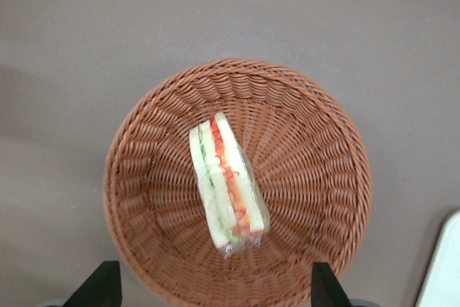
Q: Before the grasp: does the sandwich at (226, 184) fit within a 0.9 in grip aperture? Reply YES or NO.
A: NO
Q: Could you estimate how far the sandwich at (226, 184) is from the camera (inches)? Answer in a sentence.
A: From the lens, the sandwich at (226, 184) is about 12.0 in away.
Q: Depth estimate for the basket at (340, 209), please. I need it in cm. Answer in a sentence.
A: The distance from the camera to the basket at (340, 209) is 37.8 cm.
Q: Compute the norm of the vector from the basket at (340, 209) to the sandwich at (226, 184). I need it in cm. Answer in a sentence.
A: The vector from the basket at (340, 209) to the sandwich at (226, 184) has a length of 15.2 cm.
